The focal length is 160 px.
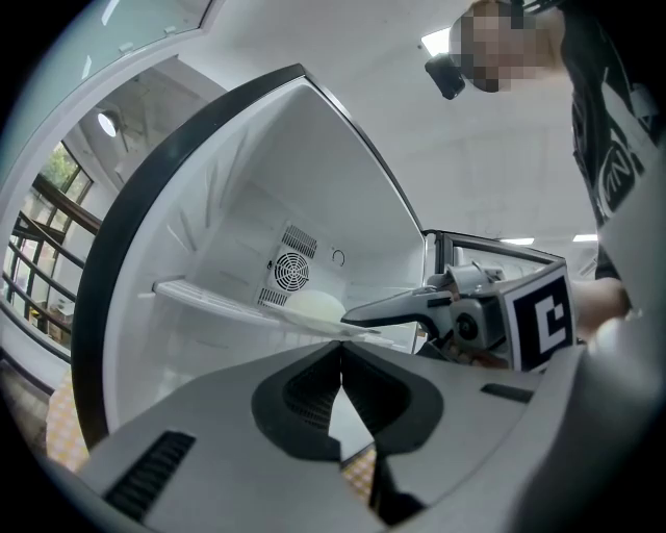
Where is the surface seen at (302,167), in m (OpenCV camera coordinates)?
(-0.053, -0.157, 0.222)

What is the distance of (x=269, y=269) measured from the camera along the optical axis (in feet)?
0.949

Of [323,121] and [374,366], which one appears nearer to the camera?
[374,366]

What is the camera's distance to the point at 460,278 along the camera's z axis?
0.106m

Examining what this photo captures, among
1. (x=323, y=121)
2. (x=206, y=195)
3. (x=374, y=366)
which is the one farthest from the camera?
(x=323, y=121)

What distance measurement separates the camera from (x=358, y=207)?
0.942ft

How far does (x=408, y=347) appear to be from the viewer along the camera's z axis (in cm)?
26.7

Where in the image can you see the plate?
[316, 308]

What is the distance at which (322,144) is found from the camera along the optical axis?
0.182 metres

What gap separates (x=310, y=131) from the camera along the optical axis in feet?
0.544

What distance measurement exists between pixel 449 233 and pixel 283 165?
0.362 m

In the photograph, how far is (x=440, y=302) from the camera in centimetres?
12.5

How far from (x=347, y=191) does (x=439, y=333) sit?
0.803 feet

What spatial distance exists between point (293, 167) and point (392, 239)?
258 mm

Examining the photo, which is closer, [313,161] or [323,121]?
[323,121]

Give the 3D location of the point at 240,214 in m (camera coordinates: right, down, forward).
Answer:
(-0.174, -0.093, 0.256)

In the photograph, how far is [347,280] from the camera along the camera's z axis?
439 mm

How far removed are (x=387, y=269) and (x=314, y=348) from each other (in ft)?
1.018
